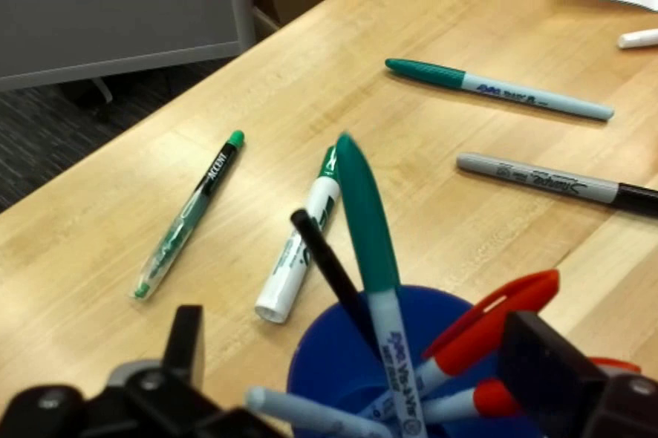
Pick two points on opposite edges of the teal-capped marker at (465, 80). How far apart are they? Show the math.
Actual size ≈ 14.4 cm
Opposite edges: (385, 63), (613, 113)
Size in pixels = √((613 − 385)² + (113 − 63)²) = 233 px
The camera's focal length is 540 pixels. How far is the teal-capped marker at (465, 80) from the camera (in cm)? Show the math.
Depth = focal length × actual size / size in pixels = 540 × 14.4 / 233 = 33.4 cm
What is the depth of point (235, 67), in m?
0.406
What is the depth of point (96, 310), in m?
0.326
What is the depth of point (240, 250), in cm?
33.2
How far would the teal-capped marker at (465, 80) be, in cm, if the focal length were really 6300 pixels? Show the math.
Depth = focal length × actual size / size in pixels = 6300 × 14.4 / 233 = 389.4 cm
